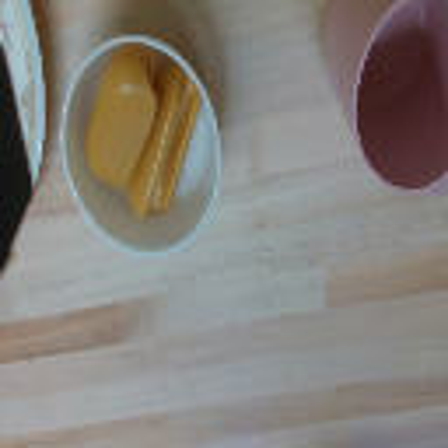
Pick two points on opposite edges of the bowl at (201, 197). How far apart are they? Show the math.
Real size ≈ 11.1 cm
Edges: (64, 145), (218, 145)
Apparent size = 218 − 64 = 154 px
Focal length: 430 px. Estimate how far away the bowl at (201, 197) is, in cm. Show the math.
Depth = focal length × real size ÷ apparent size = 430 × 11.1 ÷ 154 = 31.0 cm
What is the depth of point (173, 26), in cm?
31.2
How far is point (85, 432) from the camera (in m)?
0.450
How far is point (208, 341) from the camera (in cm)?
41.3
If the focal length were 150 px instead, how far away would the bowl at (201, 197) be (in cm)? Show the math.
Depth = focal length × real size ÷ apparent size = 150 × 11.1 ÷ 154 = 10.8 cm
